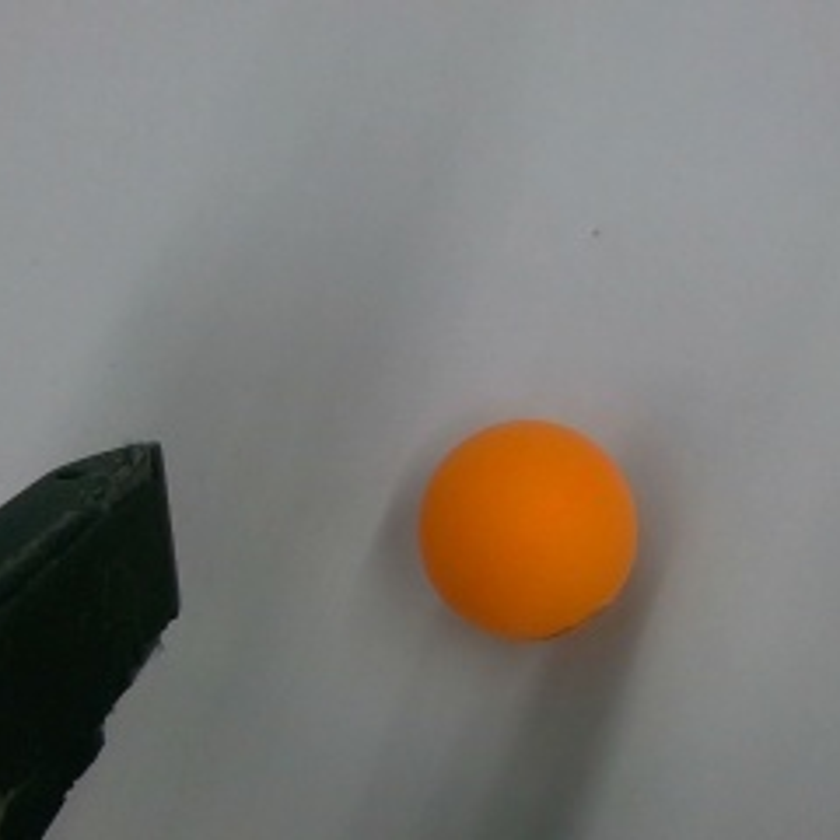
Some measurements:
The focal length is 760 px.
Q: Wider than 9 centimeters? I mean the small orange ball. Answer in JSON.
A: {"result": false}
